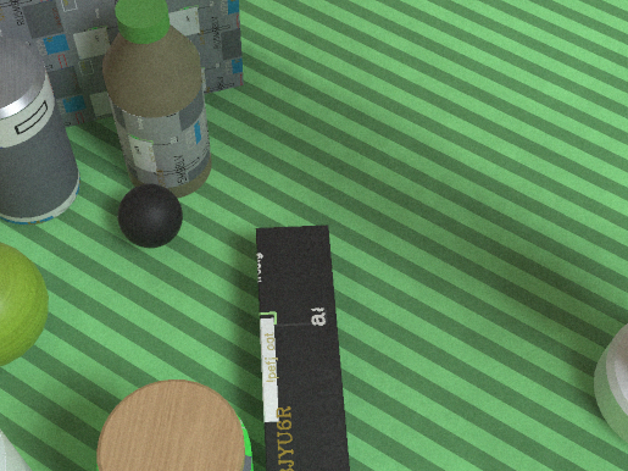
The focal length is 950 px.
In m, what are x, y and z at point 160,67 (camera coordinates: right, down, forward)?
(-0.091, -0.099, 0.564)

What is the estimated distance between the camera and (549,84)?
728 mm

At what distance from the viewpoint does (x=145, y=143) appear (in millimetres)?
610

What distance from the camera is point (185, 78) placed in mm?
577

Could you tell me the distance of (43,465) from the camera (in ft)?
1.857

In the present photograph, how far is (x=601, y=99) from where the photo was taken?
0.722 meters

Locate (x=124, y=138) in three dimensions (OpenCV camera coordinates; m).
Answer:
(-0.123, -0.063, 0.618)

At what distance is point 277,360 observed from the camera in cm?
56.2

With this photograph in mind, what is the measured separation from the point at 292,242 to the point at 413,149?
141 mm

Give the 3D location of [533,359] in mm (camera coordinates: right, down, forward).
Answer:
(141, 80, 610)

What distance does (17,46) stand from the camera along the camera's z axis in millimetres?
573

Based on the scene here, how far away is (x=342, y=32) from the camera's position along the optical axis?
29.52 inches

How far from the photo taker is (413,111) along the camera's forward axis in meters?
0.711

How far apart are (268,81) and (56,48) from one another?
166 millimetres
